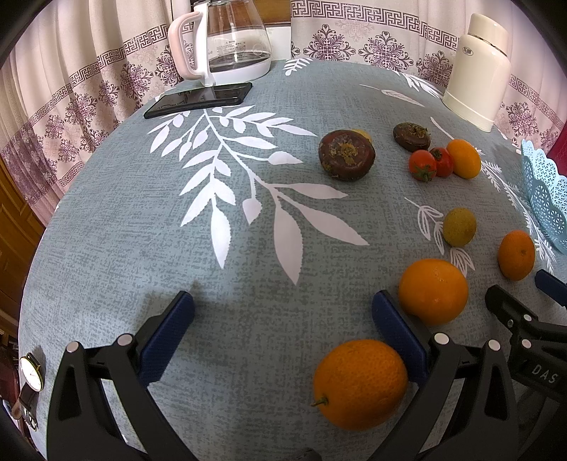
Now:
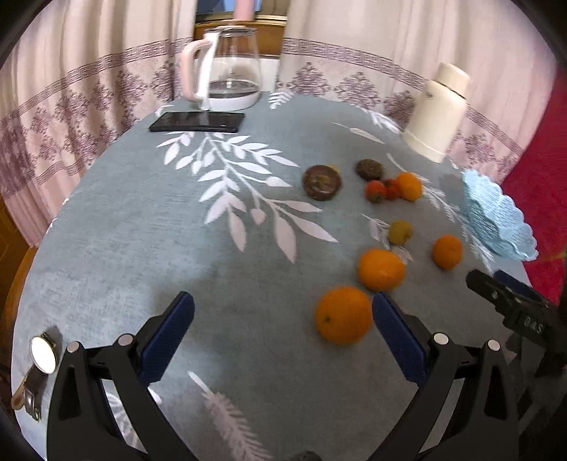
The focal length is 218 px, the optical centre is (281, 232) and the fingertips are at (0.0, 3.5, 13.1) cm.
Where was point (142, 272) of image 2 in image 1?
[105, 293]
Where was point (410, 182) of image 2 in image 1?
[464, 152]
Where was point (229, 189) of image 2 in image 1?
[217, 174]
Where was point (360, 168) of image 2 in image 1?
[398, 133]
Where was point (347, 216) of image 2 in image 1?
[383, 203]
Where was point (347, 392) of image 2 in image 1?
out of view
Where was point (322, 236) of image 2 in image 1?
[344, 236]
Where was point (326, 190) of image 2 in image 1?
[351, 165]
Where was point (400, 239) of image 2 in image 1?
[460, 237]
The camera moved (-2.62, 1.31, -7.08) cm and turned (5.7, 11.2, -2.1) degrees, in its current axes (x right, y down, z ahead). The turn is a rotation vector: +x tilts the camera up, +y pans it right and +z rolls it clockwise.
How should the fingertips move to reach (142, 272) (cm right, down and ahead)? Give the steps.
Same point in image 1: (105, 293)
Lens distortion: too large to triangulate
Depth by eye ~ 15.1 cm
Right of the camera ~ -11.4 cm
Down from the camera ~ 3.3 cm
Offset = (right, down, depth) - fingertips = (-11.4, 3.3, 15.1) - (0.0, 3.5, 13.1) = (-11.4, -0.2, 2.0) cm
Between the fingers? no
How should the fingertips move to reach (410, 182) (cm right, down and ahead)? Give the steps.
Same point in image 1: (464, 152)
Lens distortion: too large to triangulate
Depth by eye ~ 25.7 cm
Right of the camera ~ 17.8 cm
Down from the camera ~ -6.8 cm
Offset = (right, down, depth) - fingertips = (17.8, -6.8, 25.7) - (0.0, 3.5, 13.1) = (17.8, -10.3, 12.6) cm
Between the fingers? no
